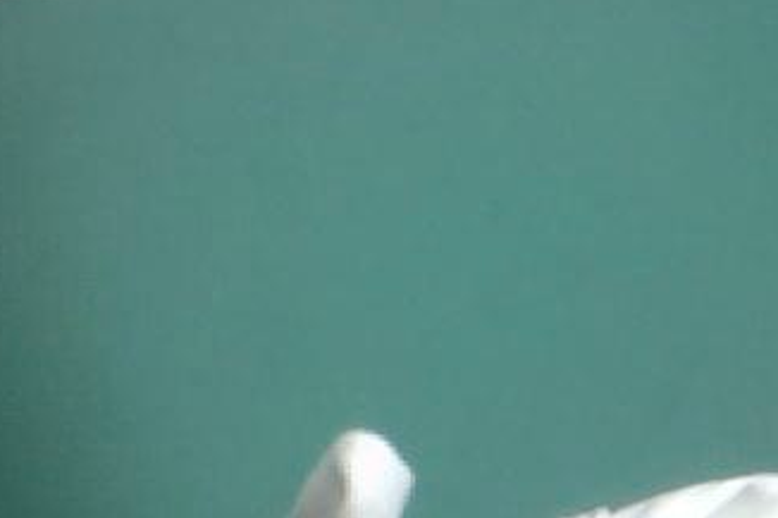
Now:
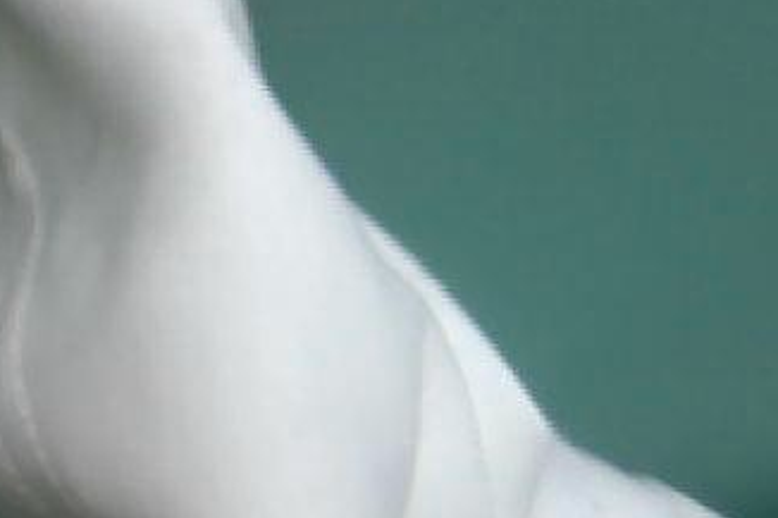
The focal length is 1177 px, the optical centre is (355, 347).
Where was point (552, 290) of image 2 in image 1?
[258, 461]
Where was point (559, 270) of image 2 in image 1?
[261, 450]
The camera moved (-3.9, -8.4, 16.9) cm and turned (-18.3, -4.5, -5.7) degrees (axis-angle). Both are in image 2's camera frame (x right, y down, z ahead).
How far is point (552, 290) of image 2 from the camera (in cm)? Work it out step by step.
In image 1: (258, 461)
Lens distortion: small
Without the rotation = (258, 461) rotated by (18.3, 4.5, 5.7) degrees = (358, 75)
Parallax in y = 75 - 290 = -215 px
Pixels from centre = 75 - 347 = -272 px
Depth = (focal length · move down - pixels from centre · move ahead) / parallax = (1177 · (-8.4) - (-272) · 16.9) / (-215) = (-9886.8 - (-4596.8)) / (-215) = -5290 / (-215) = 24.6 cm
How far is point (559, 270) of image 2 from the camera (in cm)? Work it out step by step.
In image 1: (261, 450)
Lens distortion: small
Without the rotation = (261, 450) rotated by (18.3, 4.5, 5.7) degrees = (362, 64)
Parallax in y = 64 - 270 = -206 px
Pixels from centre = 64 - 347 = -283 px
Depth = (focal length · move down - pixels from centre · move ahead) / parallax = (1177 · (-8.4) - (-283) · 16.9) / (-206) = (-9886.8 - (-4782.7)) / (-206) = -5104.1 / (-206) = 24.8 cm
